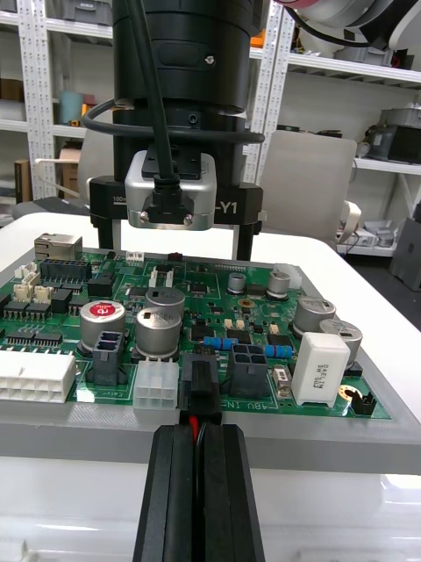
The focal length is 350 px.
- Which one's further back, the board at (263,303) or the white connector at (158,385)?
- the board
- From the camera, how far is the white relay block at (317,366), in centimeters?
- 11.5 centimeters
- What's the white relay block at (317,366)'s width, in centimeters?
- 1.6 centimeters
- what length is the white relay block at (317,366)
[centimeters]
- 2.5 centimeters
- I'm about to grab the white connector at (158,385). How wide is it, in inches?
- 0.6 inches
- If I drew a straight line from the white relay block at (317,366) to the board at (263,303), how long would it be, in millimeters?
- 75 millimeters
